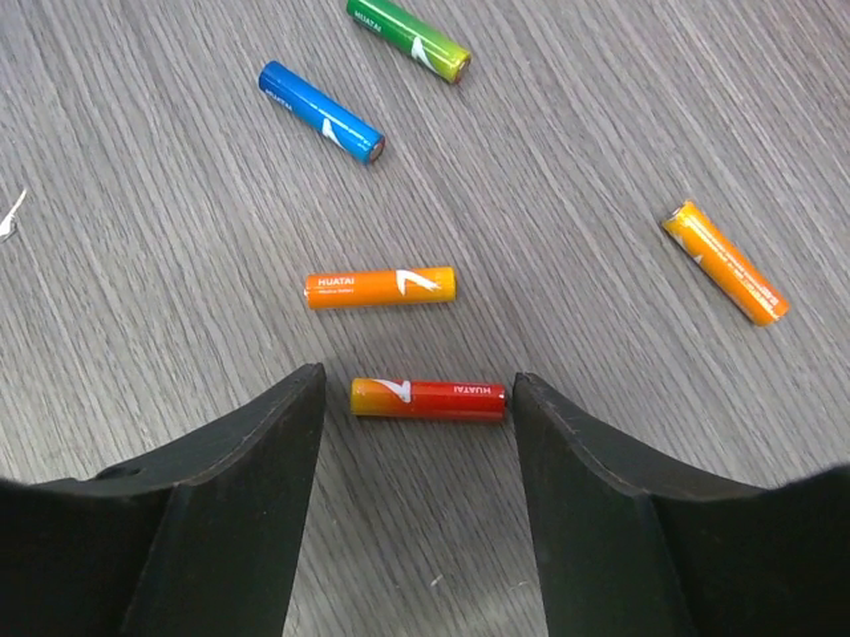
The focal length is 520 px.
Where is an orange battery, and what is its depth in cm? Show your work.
Location: (688, 226)
Opposite edges: (675, 212), (777, 318)
Apparent span = sqrt((777 - 675)^2 + (318 - 212)^2) = 147 px
Real span ≈ 4.2 cm
Depth = focal length * real span / apparent span = 520 * 4.2 / 147 = 14.9 cm
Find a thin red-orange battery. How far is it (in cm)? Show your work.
Location: (379, 398)
Opposite edges: (350, 396), (504, 403)
Apparent span = sqrt((504 - 350)^2 + (403 - 396)^2) = 154 px
Real span ≈ 4.3 cm
Depth = focal length * real span / apparent span = 520 * 4.3 / 154 = 14.5 cm
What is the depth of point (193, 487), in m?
0.07
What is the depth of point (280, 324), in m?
0.15
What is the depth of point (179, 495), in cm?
6.2
